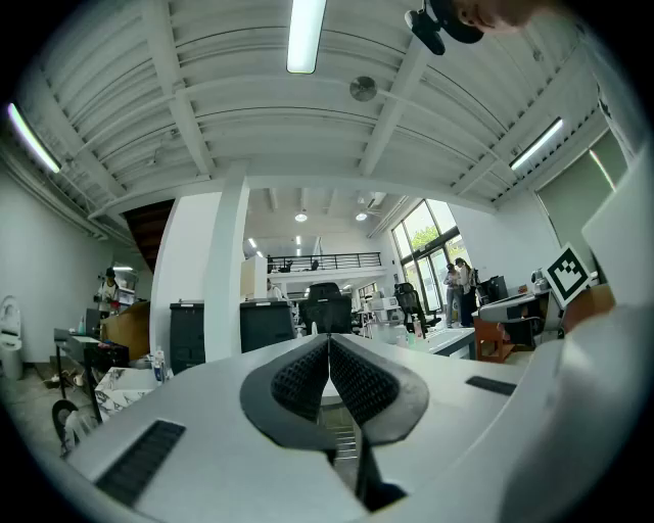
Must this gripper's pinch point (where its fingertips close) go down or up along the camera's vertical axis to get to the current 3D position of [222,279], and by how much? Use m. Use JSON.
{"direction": "down", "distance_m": 0.103}

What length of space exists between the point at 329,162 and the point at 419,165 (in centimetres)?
135.6

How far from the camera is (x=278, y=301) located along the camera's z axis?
1.395 m

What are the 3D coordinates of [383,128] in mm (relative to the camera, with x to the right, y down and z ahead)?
(568, -1337, 1229)

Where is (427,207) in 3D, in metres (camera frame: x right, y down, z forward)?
(4.133, -2.162, 5.554)

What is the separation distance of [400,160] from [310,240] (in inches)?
248.71

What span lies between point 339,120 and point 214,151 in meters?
1.437

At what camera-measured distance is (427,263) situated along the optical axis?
5906mm

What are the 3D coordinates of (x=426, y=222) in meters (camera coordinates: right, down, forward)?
(4.165, -1.598, 5.754)

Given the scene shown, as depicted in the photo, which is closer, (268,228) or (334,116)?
(334,116)

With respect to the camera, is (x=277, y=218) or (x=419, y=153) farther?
(x=277, y=218)

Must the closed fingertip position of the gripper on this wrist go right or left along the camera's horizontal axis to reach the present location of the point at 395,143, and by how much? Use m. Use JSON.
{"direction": "right", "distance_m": 0.832}

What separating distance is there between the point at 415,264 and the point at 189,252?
760.1 centimetres

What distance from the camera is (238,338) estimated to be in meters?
1.150

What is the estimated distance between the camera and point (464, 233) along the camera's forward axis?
3809 mm

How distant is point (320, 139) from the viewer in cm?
146.3

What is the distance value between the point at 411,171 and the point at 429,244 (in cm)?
477.4

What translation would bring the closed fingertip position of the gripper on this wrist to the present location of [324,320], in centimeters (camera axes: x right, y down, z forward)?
(-3.9, 55.0, 137.3)

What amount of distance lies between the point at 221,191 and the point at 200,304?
1.359 meters

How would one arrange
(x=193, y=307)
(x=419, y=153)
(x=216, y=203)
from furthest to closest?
(x=216, y=203)
(x=419, y=153)
(x=193, y=307)

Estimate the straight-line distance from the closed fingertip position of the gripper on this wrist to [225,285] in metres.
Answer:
1.289

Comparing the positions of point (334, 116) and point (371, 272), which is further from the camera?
point (371, 272)

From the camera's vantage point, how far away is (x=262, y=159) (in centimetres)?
157.5

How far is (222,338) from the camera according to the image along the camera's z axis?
959mm

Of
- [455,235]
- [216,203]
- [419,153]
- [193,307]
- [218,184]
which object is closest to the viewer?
[193,307]

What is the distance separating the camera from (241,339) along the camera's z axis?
123.2 centimetres

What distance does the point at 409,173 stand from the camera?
2.014 m
